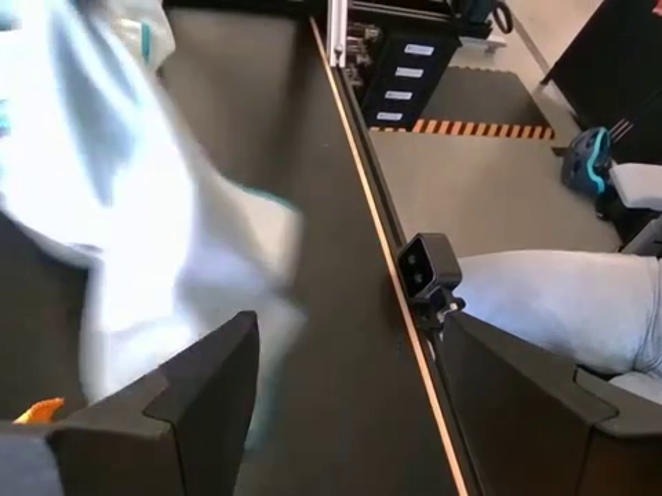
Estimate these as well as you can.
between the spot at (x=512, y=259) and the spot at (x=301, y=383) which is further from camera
The spot at (x=512, y=259) is the more distant one.
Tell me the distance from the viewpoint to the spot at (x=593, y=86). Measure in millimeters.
I'd say 2221 mm.
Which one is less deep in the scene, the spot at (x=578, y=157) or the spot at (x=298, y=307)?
Pretty sure it's the spot at (x=298, y=307).
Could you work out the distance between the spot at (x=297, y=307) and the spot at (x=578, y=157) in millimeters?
That's roughly 1945 mm.
